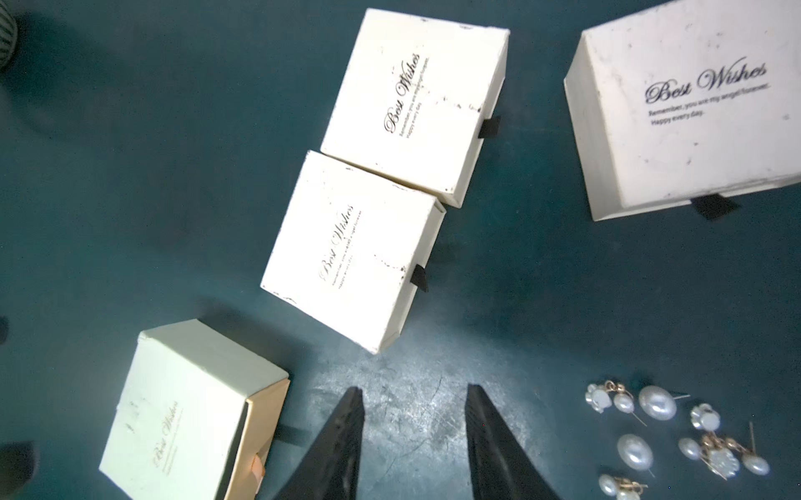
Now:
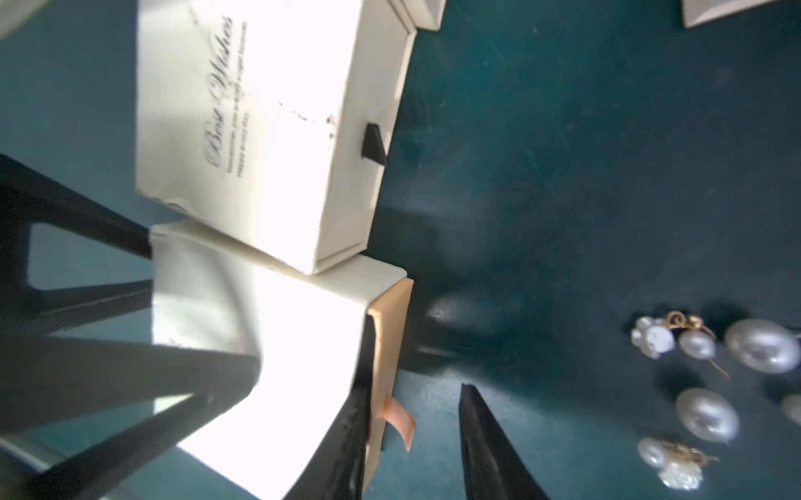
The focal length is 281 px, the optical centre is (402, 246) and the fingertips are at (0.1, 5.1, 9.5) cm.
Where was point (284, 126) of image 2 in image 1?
[373, 267]
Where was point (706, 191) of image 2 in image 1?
[616, 306]
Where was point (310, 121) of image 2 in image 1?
[391, 267]
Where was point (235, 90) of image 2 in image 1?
[347, 242]
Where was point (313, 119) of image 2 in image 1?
[393, 267]
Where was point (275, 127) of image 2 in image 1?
[368, 266]
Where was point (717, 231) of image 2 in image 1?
[626, 330]
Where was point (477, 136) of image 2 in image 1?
[486, 264]
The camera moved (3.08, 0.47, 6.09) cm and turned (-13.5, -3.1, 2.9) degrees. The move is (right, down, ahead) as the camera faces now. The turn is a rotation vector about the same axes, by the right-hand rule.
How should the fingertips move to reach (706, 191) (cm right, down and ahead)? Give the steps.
Match in image 1: (616, 306)
Lens distortion: small
With the camera's turn undone = (616, 306) rotated by (13.5, 3.1, -2.9) degrees = (638, 229)
Parallax in x = 638 - 706 = -68 px
Pixels from centre = 638 - 402 = 236 px
Depth = (focal length · move right - pixels from centre · move ahead) / parallax = (281 · 3.08 - 236 · 6.09) / (-68) = (865.48 - 1437.24) / (-68) = -571.76 / (-68) = 8.4 cm
Right of the camera ≈ 9.1 cm
Down from the camera ≈ -1.5 cm
From the fingertips = (right, down, depth) - fingertips = (9.1, -1.5, 8.4) - (0.1, 5.1, 9.5) = (9.0, -6.6, -1.1) cm
Between the fingers? no
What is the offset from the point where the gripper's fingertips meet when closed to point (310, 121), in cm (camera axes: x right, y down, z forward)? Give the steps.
Match in image 1: (391, 267)
Lens distortion: small
With the camera's turn undone = (391, 267) rotated by (13.5, 3.1, -2.9) degrees = (406, 201)
Parallax in x = 406 - 310 = 96 px
Pixels from centre = 406 - 402 = 4 px
Depth = (focal length · move right - pixels from centre · move ahead) / parallax = (281 · 3.08 - 4 · 6.09) / 96 = (865.48 - 24.36) / 96 = 841.12 / 96 = 8.8 cm
Right of the camera ≈ -2.9 cm
Down from the camera ≈ -3.6 cm
From the fingertips = (right, down, depth) - fingertips = (-2.9, -3.6, 8.8) - (0.1, 5.1, 9.5) = (-3.0, -8.7, -0.7) cm
Between the fingers? no
